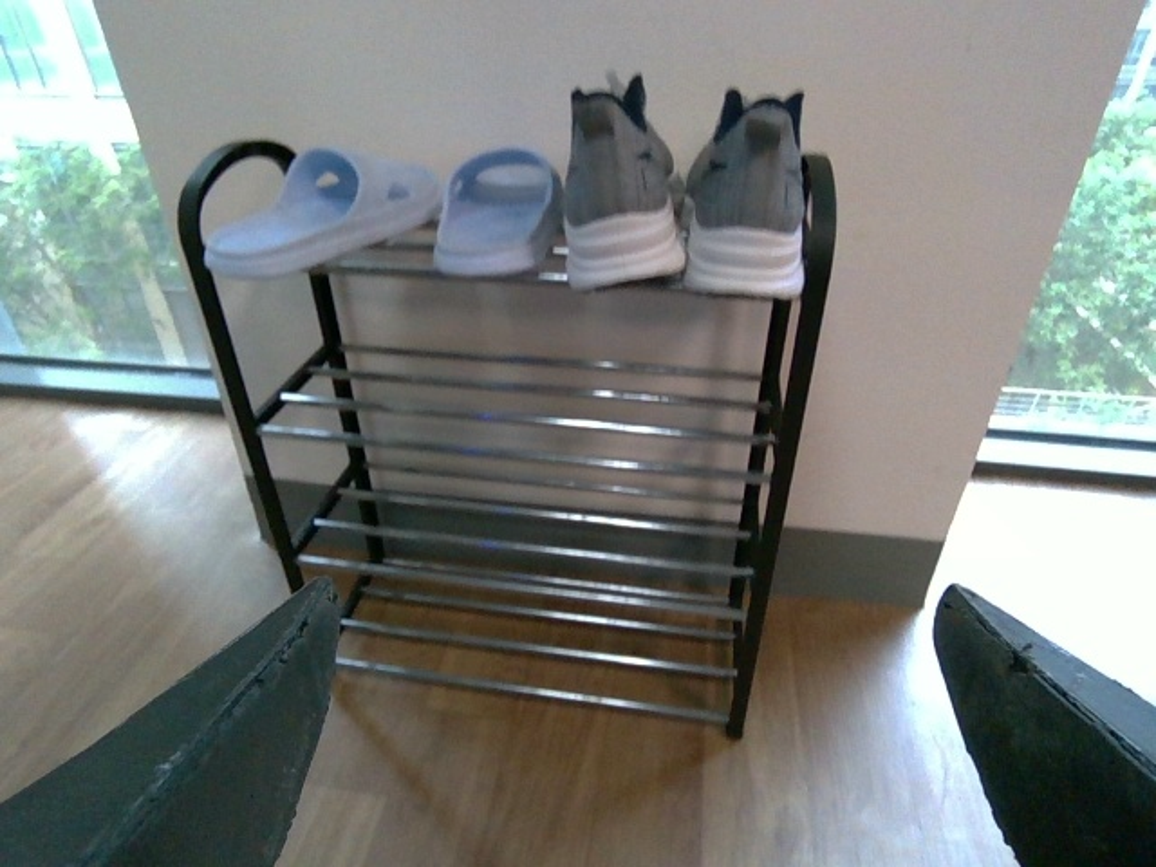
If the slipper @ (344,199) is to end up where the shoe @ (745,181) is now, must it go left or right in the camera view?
Right.
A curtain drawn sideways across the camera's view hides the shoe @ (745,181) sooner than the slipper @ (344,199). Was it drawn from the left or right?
Right.
